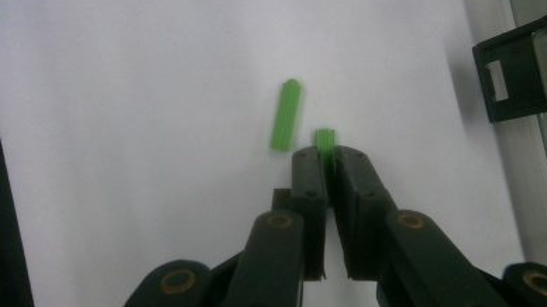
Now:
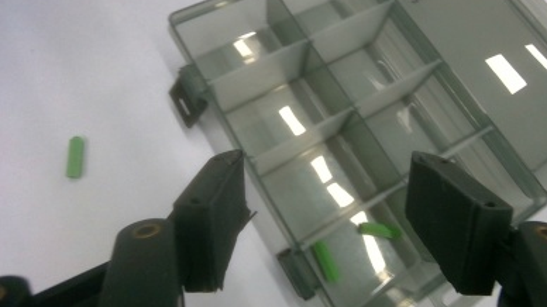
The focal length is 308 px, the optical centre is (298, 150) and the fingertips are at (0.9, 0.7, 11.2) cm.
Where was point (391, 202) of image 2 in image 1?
out of view
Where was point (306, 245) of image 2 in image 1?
out of view
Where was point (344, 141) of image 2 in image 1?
out of view
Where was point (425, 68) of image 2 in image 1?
out of view
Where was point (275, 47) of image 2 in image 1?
out of view
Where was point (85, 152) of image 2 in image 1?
[299, 109]
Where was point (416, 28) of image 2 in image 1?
out of view
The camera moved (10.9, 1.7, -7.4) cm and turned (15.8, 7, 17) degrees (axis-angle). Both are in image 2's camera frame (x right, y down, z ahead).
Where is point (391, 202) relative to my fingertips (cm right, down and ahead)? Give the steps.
Same point in image 1: out of view, so can't triangulate
Estimated depth ≈ 18.3 cm
Right of the camera = (x − centre x) × depth ÷ focal length = (391 − 298) × 18.3 ÷ 308 = 5.5 cm
Down from the camera = (y − centre y) × depth ÷ focal length = (202 − 150) × 18.3 ÷ 308 = 3.1 cm
From the fingertips = (right, down, depth) − fingertips = (5.5, 3.1, 18.3) − (0.9, 0.7, 11.2) = (4.6, 2.4, 7.1) cm
If I closed now, would that point be between the fingertips? no
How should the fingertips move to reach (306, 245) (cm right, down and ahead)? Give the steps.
Same point in image 1: out of view, so can't triangulate
Estimated depth ≈ 14.3 cm
Right of the camera = (x − centre x) × depth ÷ focal length = (306 − 298) × 14.3 ÷ 308 = 0.4 cm
Down from the camera = (y − centre y) × depth ÷ focal length = (245 − 150) × 14.3 ÷ 308 = 4.4 cm
From the fingertips = (right, down, depth) − fingertips = (0.4, 4.4, 14.3) − (0.9, 0.7, 11.2) = (-0.5, 3.7, 3.1) cm
If I closed now, would that point be between the fingertips? no
